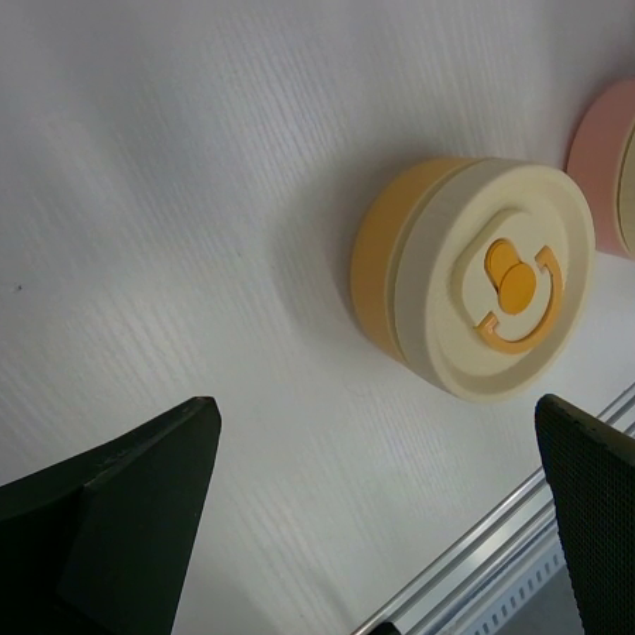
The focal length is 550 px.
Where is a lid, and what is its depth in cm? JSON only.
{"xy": [497, 254], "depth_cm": 24.2}
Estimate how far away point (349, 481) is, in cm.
32.7
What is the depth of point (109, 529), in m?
0.092
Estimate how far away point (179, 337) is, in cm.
24.3
